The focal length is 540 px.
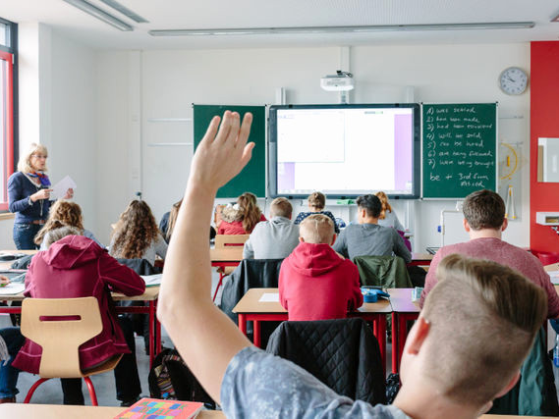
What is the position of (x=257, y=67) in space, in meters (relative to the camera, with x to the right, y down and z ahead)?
(-0.29, -1.92, 7.28)

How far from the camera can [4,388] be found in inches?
122

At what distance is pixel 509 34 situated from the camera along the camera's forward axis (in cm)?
653

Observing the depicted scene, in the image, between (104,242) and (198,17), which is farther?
(104,242)

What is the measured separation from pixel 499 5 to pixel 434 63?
159 cm

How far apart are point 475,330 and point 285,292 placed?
202 cm

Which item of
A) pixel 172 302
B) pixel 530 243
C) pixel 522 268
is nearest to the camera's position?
pixel 172 302

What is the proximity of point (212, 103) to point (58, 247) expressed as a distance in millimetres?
4970

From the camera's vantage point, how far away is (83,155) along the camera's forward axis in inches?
286

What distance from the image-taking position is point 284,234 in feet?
13.3

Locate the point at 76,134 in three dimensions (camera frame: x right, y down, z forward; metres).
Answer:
(-2.65, -0.97, 7.07)

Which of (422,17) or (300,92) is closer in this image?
(422,17)

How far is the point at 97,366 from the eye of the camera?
2.70 meters

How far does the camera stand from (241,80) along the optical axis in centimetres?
732

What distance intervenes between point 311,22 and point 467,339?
5.92m

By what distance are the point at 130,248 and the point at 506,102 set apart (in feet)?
17.5

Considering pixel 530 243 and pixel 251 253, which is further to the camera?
pixel 530 243

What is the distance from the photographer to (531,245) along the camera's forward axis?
276 inches

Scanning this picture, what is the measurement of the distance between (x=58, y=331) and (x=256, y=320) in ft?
3.16

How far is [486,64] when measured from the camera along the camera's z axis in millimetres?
6962

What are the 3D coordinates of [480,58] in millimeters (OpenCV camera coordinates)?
(2616, -1965, 6971)

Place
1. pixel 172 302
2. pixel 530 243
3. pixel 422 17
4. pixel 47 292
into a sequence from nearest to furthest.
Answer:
pixel 172 302
pixel 47 292
pixel 422 17
pixel 530 243

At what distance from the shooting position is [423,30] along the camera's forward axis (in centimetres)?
637
